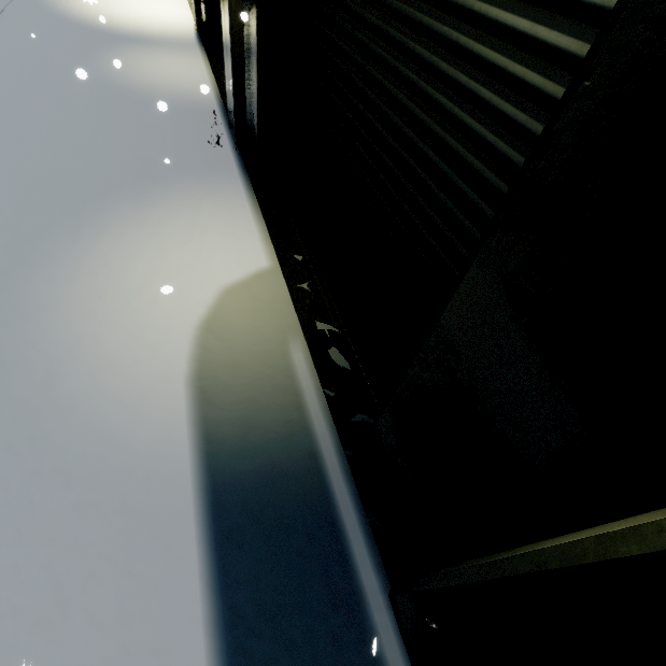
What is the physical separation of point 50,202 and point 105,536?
4411mm

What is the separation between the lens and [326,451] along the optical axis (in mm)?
3071

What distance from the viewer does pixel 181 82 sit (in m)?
8.03

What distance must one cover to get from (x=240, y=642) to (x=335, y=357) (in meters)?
2.47

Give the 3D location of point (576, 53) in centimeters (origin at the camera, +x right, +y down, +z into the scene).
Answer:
(92, -106, 129)

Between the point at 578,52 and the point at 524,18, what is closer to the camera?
the point at 578,52

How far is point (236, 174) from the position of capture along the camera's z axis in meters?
5.81

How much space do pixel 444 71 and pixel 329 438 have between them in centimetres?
281

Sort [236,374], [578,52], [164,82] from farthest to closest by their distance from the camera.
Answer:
1. [164,82]
2. [236,374]
3. [578,52]

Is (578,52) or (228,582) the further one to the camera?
(228,582)

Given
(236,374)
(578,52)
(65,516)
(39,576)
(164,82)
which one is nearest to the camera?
(578,52)

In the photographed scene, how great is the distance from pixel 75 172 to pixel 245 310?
373cm

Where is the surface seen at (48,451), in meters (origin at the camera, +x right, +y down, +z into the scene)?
(-2.23, 0.93, 2.71)

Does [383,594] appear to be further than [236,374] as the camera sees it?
No

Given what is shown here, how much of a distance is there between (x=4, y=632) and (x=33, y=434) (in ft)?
4.20

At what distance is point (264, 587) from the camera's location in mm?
2409

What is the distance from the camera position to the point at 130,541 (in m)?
2.44

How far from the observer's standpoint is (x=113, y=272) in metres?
3.99

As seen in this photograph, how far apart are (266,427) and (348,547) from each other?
1.16 meters

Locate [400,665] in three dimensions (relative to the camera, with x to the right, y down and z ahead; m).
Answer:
(0.44, 2.17, 2.28)

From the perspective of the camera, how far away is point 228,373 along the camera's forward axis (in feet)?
11.2

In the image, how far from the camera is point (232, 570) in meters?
2.44

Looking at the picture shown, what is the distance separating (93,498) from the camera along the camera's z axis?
2.57 meters
